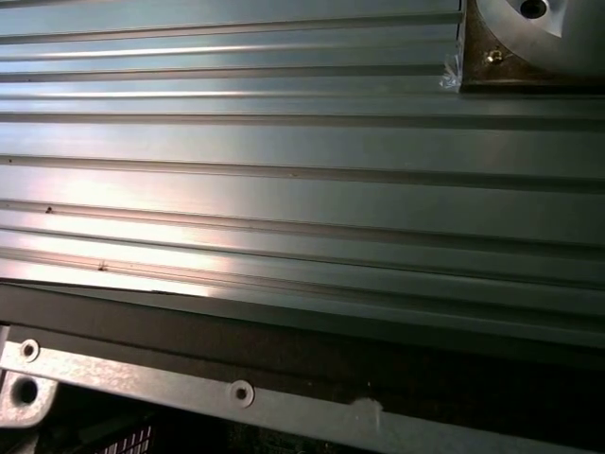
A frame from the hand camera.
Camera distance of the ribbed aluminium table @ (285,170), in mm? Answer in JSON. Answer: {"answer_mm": 263}
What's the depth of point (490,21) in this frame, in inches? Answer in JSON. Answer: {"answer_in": 9.2}
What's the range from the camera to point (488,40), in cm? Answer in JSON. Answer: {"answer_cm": 23.6}
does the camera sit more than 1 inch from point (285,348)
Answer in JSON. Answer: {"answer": true}
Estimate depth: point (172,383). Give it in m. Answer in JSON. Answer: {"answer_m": 0.076}
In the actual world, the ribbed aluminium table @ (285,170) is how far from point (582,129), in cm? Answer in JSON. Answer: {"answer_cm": 18.7}
